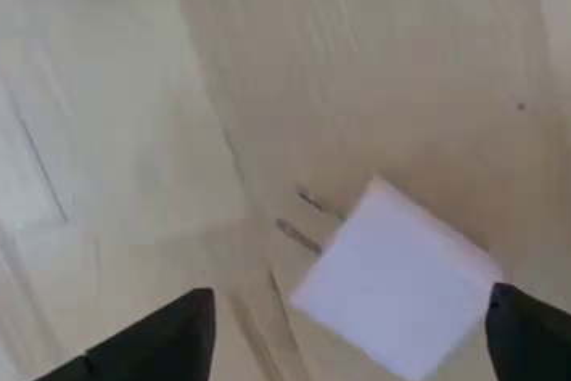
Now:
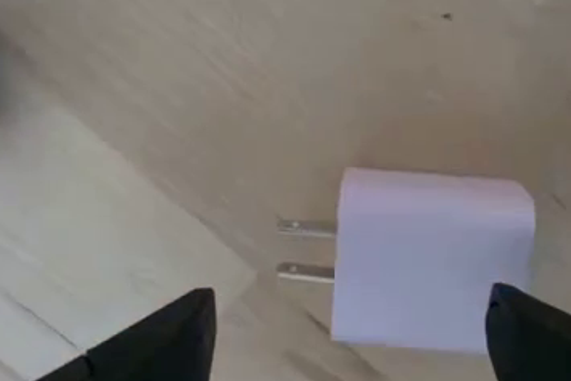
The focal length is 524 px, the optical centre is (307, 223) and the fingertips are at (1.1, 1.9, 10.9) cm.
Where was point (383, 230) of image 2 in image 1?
[388, 241]
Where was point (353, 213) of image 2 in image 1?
[364, 218]
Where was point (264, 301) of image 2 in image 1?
[241, 240]
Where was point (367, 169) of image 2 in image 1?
[390, 185]
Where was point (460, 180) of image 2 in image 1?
[456, 236]
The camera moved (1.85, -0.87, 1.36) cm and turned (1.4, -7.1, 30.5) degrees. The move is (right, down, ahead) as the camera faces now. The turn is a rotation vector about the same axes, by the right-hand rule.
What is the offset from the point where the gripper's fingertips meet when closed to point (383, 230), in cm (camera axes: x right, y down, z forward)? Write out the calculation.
In image 1: (388, 241)
Lens distortion: small
Corrected for the turn = (388, 241) rotated by (-1.4, 7.1, -30.5) degrees = (454, 192)
Shift in x = 454 - 383 = 71 px
Pixels from centre = 454 - 307 = 147 px
Depth = (focal length * move right - pixels from centre * move ahead) / shift = (524 * 1.85 - 147 * 1.36) / 71 = (969.4 - 199.92) / 71 = 769.48 / 71 = 10.8 cm
Right of the camera = (x - centre x) * depth / focal length = (383 - 307) * 10.8 / 524 = 1.6 cm
Down from the camera = (y - centre y) * depth / focal length = (230 - 223) * 10.8 / 524 = 0.1 cm
Offset = (right, down, depth) - fingertips = (1.6, 0.1, 10.8) - (1.1, 1.9, 10.9) = (0.5, -1.8, -0.1) cm
Between the fingers? maybe
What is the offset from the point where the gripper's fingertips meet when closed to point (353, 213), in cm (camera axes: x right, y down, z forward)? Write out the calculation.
In image 1: (364, 218)
Lens distortion: small
Corrected for the turn = (364, 218) rotated by (-1.4, 7.1, -30.5) degrees = (420, 184)
Shift in x = 420 - 353 = 67 px
Pixels from centre = 420 - 307 = 113 px
Depth = (focal length * move right - pixels from centre * move ahead) / shift = (524 * 1.85 - 113 * 1.36) / 67 = (969.4 - 153.68) / 67 = 815.72 / 67 = 12.2 cm
Right of the camera = (x - centre x) * depth / focal length = (353 - 307) * 12.2 / 524 = 1.1 cm
Down from the camera = (y - centre y) * depth / focal length = (213 - 223) * 12.2 / 524 = -0.2 cm
Offset = (right, down, depth) - fingertips = (1.1, -0.2, 12.2) - (1.1, 1.9, 10.9) = (0.0, -2.1, 1.3) cm
Between the fingers? no
